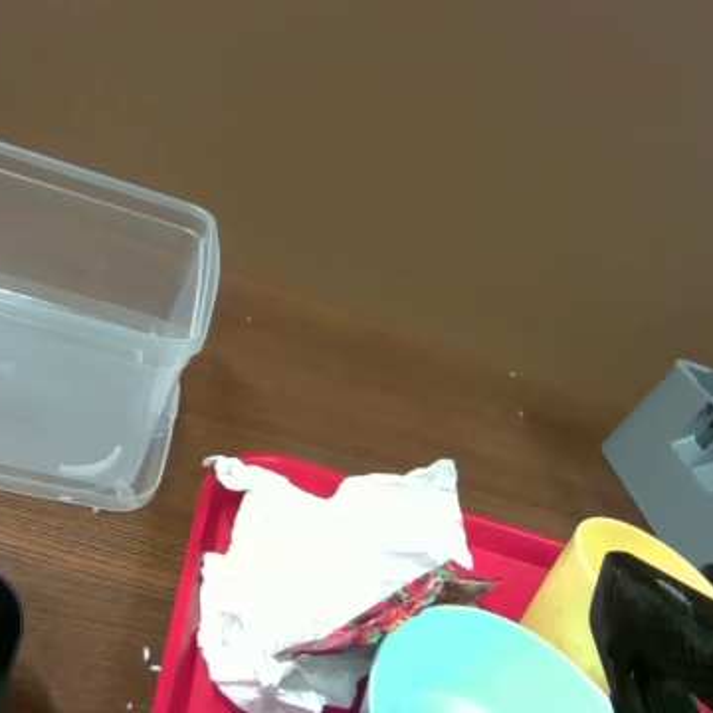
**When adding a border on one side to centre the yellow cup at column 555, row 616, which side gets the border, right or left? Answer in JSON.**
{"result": "right"}

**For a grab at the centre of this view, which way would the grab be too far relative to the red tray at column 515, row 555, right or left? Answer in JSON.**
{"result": "left"}

